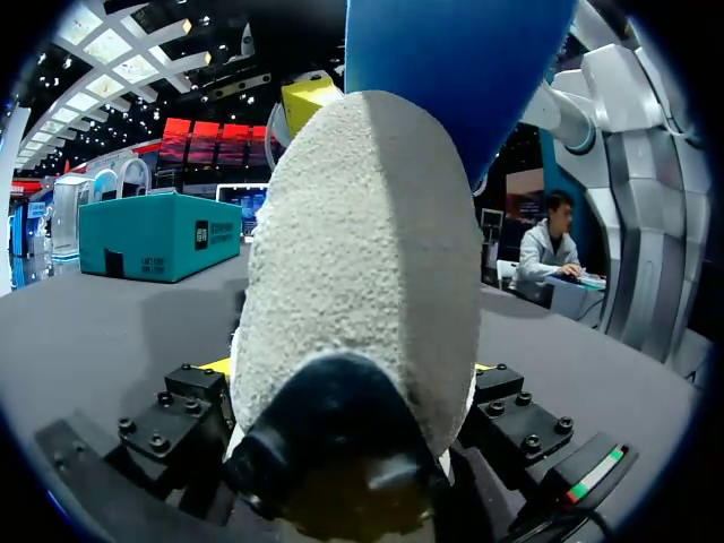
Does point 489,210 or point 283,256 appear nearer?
point 283,256

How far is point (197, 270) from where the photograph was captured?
0.379 metres

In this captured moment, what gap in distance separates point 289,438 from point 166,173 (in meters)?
5.940

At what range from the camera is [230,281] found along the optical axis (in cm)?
35.6

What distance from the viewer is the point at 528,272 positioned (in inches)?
47.22

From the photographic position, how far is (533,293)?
1220 mm

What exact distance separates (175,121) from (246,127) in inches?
71.85

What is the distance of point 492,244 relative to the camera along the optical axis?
2211mm

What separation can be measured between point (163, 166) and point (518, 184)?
281.97 inches

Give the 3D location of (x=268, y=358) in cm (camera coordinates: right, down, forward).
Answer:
(-1.8, 1.9, 4.6)

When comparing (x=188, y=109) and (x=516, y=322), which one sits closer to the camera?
(x=516, y=322)

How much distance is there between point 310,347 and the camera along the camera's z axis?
4.5 cm

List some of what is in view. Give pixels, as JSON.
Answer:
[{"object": "insole", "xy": [454, 67]}]

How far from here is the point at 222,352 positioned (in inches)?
6.13

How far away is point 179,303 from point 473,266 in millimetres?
300

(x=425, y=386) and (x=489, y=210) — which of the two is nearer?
(x=425, y=386)

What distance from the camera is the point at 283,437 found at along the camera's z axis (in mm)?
40

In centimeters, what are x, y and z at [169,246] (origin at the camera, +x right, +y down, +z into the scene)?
(-28.2, -3.8, 28.4)
